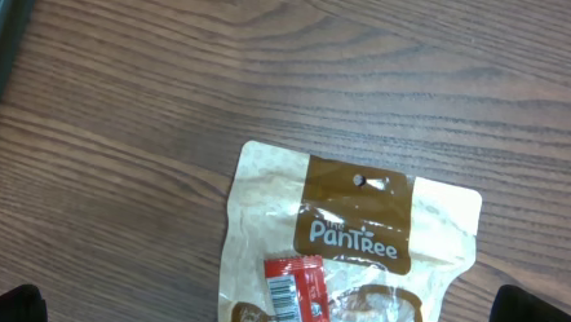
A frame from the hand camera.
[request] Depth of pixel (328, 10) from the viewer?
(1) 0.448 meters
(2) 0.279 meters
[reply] 2
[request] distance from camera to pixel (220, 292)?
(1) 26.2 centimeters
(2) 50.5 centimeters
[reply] 1
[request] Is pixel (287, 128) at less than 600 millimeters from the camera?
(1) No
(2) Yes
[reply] 2
